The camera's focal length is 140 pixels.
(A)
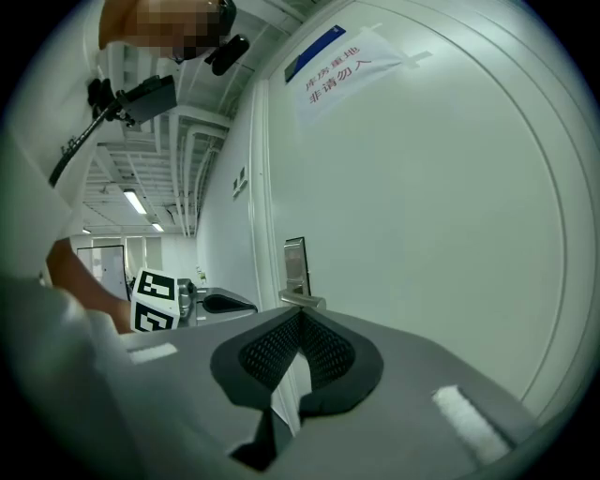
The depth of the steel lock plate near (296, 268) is 13.2 inches.
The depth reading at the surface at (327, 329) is 3.0 inches.
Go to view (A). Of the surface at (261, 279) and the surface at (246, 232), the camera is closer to the surface at (261, 279).
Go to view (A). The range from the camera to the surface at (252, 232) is 18.7 inches.
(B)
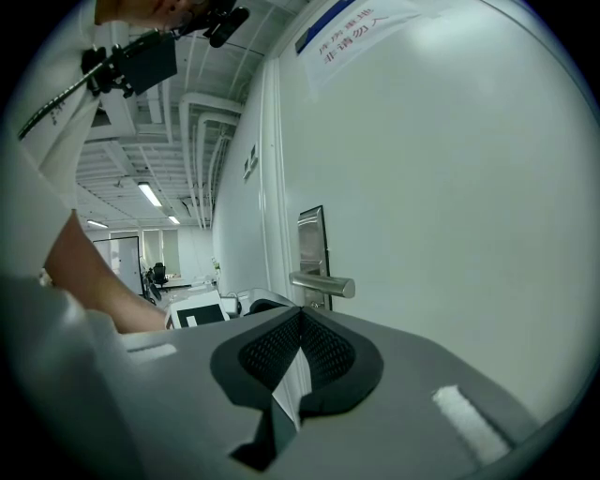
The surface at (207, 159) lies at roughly 65.6 inches from the camera.
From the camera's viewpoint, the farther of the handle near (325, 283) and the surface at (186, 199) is the surface at (186, 199).
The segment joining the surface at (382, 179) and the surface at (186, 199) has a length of 160.1 inches.
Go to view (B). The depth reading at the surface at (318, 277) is 7.9 inches.
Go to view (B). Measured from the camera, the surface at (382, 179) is 6.4 inches away.
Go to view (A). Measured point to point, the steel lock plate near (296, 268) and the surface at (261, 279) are 7.1 inches apart.
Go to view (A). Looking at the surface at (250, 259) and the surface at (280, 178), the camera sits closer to the surface at (280, 178).
